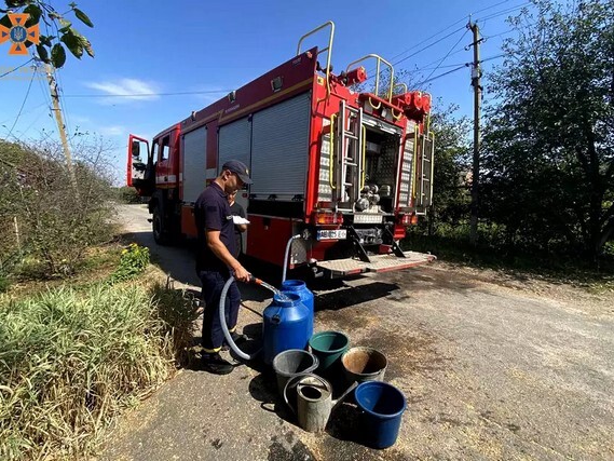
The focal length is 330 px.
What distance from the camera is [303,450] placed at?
2.19 meters

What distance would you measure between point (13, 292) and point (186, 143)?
4507 mm

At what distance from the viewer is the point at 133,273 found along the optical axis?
5794 mm

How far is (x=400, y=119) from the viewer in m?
5.54

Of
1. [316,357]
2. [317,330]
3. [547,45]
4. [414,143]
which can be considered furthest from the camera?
[547,45]

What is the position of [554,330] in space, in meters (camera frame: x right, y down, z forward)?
(3.19, 1.29, 4.25)

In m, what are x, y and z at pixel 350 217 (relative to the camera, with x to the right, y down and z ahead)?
(0.66, -0.20, 5.04)

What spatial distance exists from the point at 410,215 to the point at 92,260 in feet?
20.8

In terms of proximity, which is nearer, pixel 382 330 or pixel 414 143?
pixel 382 330

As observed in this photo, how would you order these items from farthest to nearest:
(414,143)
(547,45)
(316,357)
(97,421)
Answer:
(547,45)
(414,143)
(316,357)
(97,421)

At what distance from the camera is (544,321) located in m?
4.59

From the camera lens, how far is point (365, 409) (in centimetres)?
221

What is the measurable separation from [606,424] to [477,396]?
0.89 meters

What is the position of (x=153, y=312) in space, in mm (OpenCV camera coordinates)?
(-1384, 739, 2976)

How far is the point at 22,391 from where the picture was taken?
198 cm

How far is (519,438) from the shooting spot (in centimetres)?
234

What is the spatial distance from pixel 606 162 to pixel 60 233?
1173cm

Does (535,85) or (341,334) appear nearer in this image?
(341,334)

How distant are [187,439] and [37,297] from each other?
6.22 feet

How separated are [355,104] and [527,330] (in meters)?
3.81

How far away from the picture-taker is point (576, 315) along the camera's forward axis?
4.88 metres

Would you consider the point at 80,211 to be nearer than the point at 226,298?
No

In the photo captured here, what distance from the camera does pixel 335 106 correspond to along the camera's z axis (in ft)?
15.0
